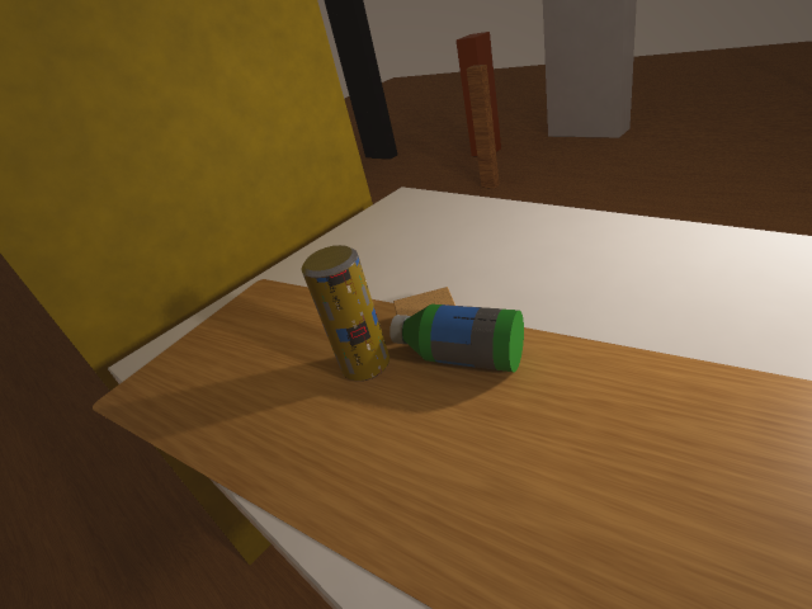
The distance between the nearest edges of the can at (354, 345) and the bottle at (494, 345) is 0.7 centimeters.
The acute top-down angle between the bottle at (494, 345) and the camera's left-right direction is 24°.
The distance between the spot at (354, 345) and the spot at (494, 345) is 13.2 centimeters.
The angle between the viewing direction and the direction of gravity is 56°.
